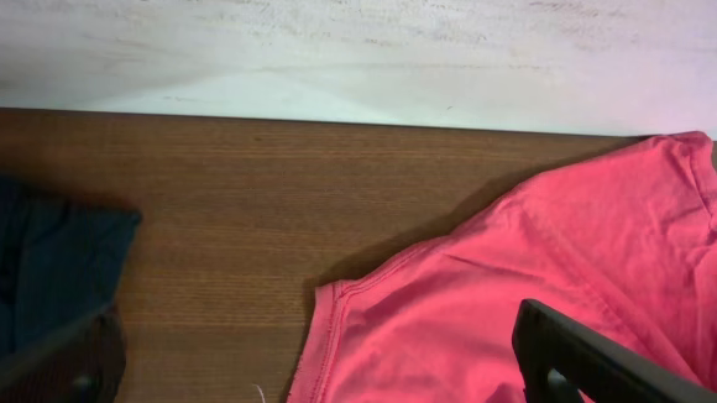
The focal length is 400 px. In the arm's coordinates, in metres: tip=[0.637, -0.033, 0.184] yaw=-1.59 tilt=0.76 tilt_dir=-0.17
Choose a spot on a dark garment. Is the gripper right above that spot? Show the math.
Dark garment: pixel (37, 247)
Where the gripper would land: (280, 309)
Offset right in the picture ≈ -0.137 m
Offset up in the picture ≈ 0.031 m
Picture right, in the arm's axes = (cos(yaw), sin(yaw)) = (cos(-1.59), sin(-1.59)) = (-0.019, -1.000)
Picture up, in the arm's axes = (-sin(yaw), cos(yaw)) = (1.000, -0.019)
Move = offset right × picture right + offset up × picture up = -0.137 × (-0.019, -1.000) + 0.031 × (1.000, -0.019) = (0.034, 0.136) m
New position = tip + move = (0.637, -0.033) + (0.034, 0.136) = (0.671, 0.103) m
Length of the move = √(0.034² + 0.136²) = 0.140 m
Lined up (within 0.02 m)? 0.140 ≥ 0.02, so no
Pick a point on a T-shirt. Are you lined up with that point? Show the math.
T-shirt: pixel (591, 242)
Where the gripper would land: (280, 309)
Offset right in the picture ≈ 0.242 m
Offset up in the picture ≈ 0.052 m
Picture right, in the arm's axes = (cos(yaw), sin(yaw)) = (cos(-1.59), sin(-1.59)) = (-0.019, -1.000)
Picture up, in the arm's axes = (-sin(yaw), cos(yaw)) = (1.000, -0.019)
Move = offset right × picture right + offset up × picture up = 0.242 × (-0.019, -1.000) + 0.052 × (1.000, -0.019) = (0.047, -0.243) m
New position = tip + move = (0.637, -0.033) + (0.047, -0.243) = (0.684, -0.276) m
Length of the move = √(0.047² + (-0.243)²) = 0.248 m
Lined up (within 0.02 m)? 0.248 ≥ 0.02, so no
